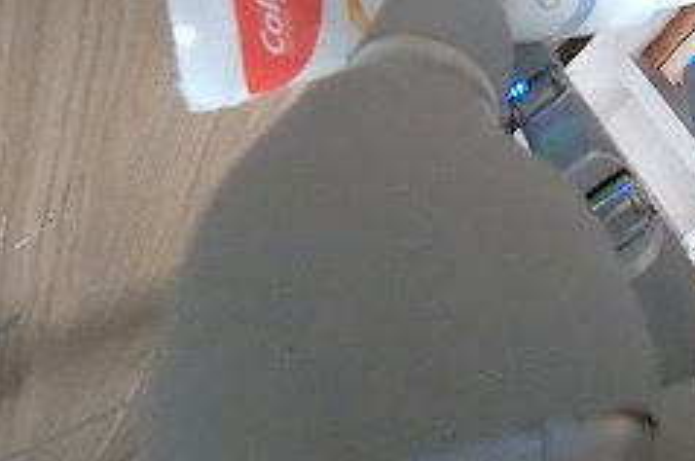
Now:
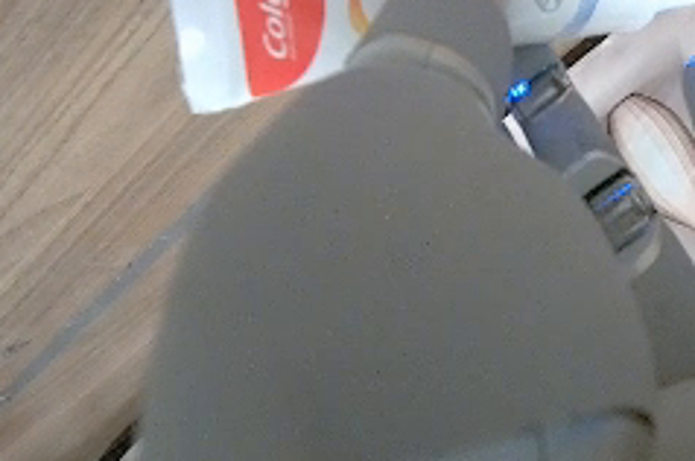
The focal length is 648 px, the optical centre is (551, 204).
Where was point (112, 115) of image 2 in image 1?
out of view
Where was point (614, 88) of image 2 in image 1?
out of view
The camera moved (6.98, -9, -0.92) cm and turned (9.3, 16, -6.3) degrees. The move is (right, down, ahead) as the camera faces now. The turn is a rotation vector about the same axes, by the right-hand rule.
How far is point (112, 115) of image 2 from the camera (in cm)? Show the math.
Same point in image 1: out of view, so can't triangulate
Depth by eye: about 26.8 cm
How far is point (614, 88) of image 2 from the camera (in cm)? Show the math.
Same point in image 1: out of view, so can't triangulate
Depth by eye: about 50.6 cm
